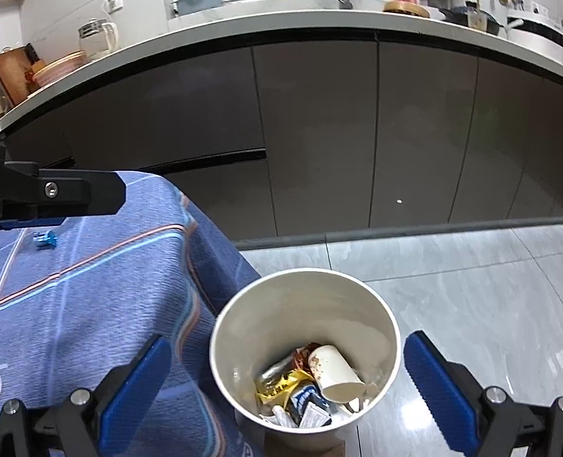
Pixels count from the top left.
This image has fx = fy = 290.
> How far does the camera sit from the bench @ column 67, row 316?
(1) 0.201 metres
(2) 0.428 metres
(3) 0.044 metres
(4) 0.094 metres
(1)
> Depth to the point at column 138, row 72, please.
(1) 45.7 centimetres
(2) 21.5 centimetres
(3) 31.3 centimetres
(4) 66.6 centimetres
(4)
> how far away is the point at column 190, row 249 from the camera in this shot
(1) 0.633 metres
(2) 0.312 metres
(2)
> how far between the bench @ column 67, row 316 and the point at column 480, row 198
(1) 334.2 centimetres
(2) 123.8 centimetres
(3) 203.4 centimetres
(2)
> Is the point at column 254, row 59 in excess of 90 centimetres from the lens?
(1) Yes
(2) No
(2)
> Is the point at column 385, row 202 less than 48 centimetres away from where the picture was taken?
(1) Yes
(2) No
(2)
